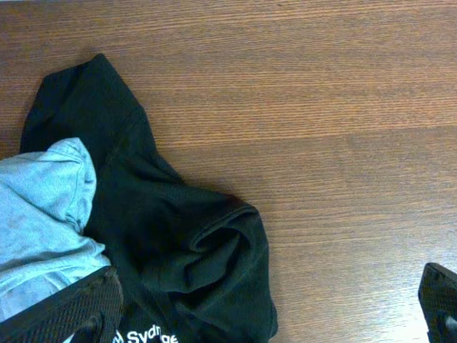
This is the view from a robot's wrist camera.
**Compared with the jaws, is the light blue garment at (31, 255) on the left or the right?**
Looks like left.

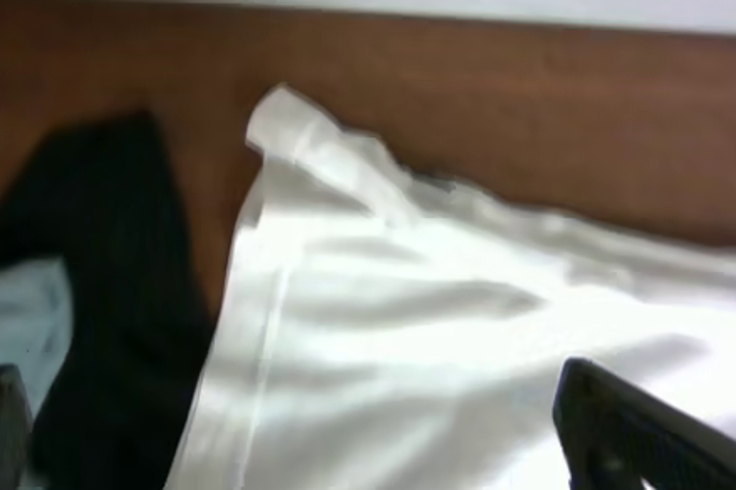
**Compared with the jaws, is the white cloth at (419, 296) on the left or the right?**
Looks like right.

